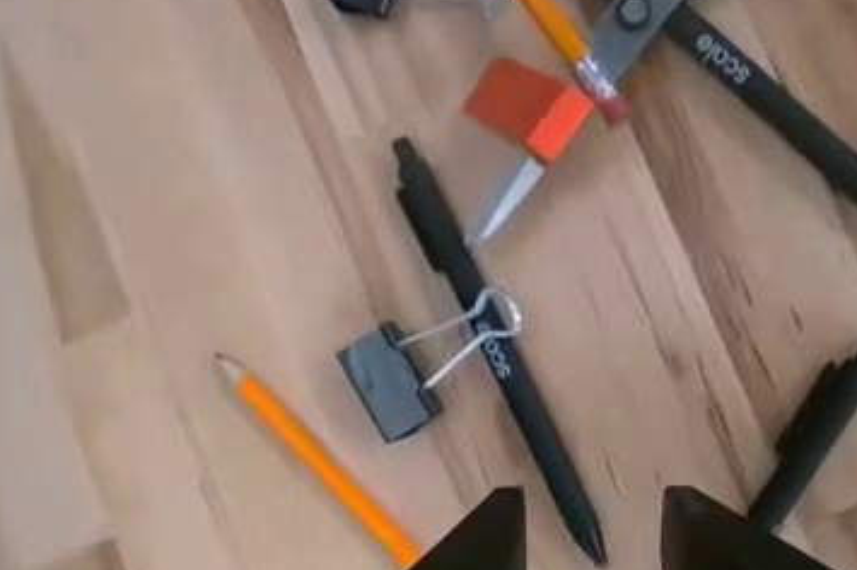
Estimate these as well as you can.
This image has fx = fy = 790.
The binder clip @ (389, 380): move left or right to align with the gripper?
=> right
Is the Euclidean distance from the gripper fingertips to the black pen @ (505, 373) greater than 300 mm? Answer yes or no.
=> no
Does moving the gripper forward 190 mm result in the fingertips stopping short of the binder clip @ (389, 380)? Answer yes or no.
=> no
